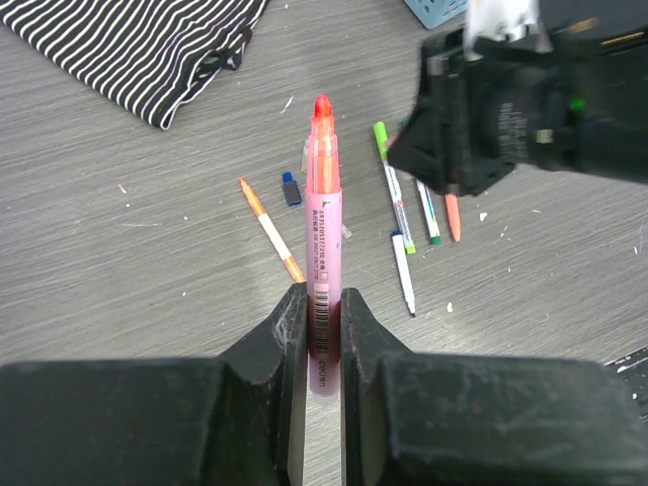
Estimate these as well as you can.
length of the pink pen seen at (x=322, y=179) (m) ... 0.094
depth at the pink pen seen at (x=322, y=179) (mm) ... 109
